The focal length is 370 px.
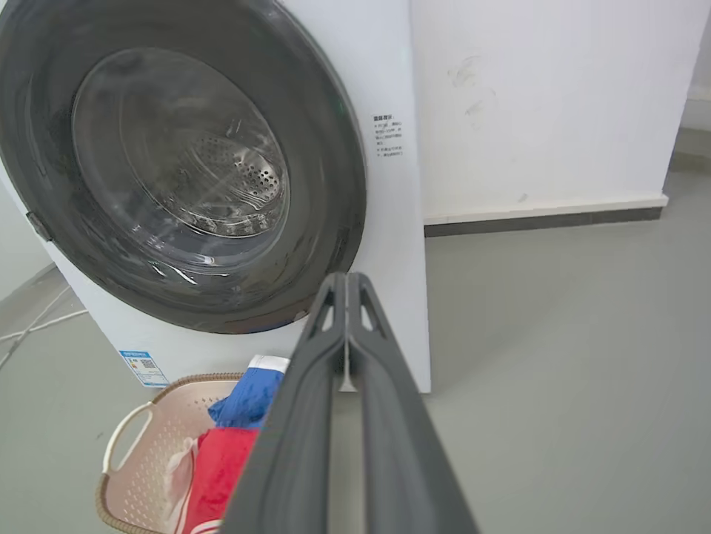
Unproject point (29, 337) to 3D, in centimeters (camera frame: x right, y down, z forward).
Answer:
(-97.6, 21.3, 103.8)

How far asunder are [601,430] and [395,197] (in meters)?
0.515

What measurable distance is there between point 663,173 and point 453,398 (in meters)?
0.858

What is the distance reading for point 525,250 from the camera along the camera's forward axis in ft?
3.348

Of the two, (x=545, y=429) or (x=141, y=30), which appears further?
(x=545, y=429)

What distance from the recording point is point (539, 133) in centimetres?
94.9

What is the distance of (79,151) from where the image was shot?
0.471 metres

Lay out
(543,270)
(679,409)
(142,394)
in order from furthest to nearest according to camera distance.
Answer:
(543,270), (142,394), (679,409)

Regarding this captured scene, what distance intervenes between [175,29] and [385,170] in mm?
258

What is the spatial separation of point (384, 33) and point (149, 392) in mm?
824

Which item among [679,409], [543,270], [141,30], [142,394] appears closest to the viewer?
[141,30]

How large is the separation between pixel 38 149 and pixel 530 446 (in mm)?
829

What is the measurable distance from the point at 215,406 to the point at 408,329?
0.320 m

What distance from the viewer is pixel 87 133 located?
0.464 m

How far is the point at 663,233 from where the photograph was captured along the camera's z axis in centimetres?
97.8

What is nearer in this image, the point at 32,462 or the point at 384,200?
the point at 384,200

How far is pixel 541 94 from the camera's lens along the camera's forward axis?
898mm

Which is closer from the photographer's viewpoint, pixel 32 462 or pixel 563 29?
pixel 32 462

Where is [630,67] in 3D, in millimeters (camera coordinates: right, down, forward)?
(640, -464, 851)

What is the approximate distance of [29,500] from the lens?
24.53 inches

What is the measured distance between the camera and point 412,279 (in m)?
0.520

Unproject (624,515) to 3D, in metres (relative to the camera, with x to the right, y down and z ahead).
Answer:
(0.366, 0.338, 0.498)

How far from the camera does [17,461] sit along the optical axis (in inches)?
27.30
